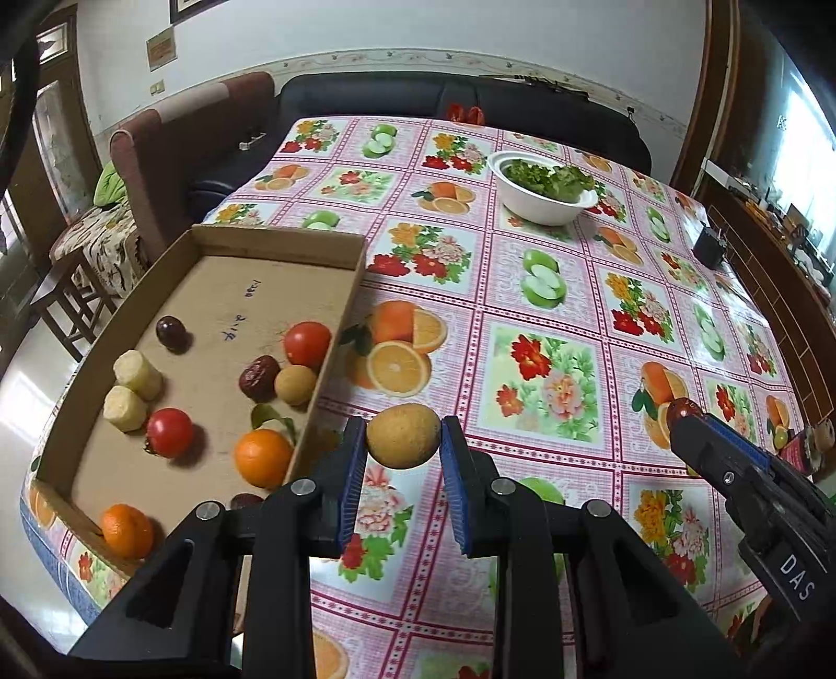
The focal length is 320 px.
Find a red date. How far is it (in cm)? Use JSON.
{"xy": [256, 376], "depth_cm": 19.2}
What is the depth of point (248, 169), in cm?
108.4
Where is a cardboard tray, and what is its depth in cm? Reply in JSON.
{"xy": [334, 334], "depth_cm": 19.9}
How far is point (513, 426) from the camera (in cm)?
20.3
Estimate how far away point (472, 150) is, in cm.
43.5
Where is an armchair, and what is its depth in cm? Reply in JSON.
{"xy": [156, 156], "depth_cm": 80.1}
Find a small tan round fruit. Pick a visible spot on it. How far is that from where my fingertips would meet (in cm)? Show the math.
Where the fingertips would meet: pixel (401, 426), depth ≈ 13.1 cm
Small tan round fruit: pixel (402, 443), depth ≈ 10.7 cm
Forward = object depth − fingertip depth = 10.7 − 13.1 = -2.4 cm
Right of the fingertips ≈ 0.0 cm
Down from the fingertips ≈ 0.0 cm
Distance = √(forward² + right² + down²) = √((-2.4)² + 0.0² + 0.0²) = 2.4 cm
